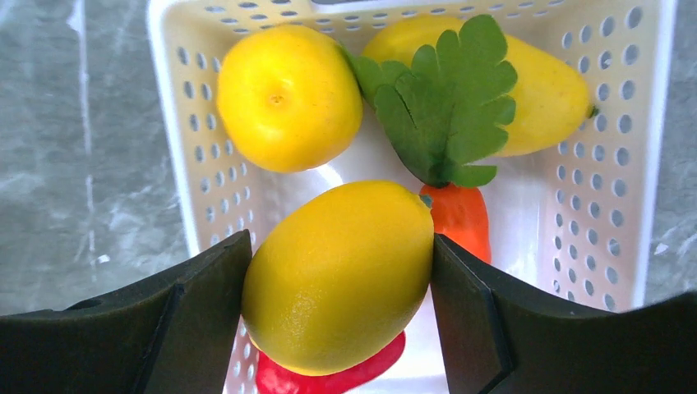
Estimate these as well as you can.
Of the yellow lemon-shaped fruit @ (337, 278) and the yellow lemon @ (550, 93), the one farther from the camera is the yellow lemon.
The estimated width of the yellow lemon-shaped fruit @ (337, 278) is 8.0 cm.
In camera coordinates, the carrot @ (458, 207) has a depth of 19.5 cm.
